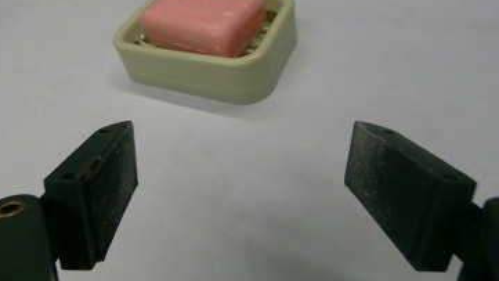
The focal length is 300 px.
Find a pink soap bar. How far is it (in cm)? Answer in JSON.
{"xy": [203, 18], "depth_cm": 19.0}
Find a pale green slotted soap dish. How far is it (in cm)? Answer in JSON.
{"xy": [235, 80], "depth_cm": 18.4}
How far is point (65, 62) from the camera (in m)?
0.28
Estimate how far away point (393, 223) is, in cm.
7.9
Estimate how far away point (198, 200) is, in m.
0.16
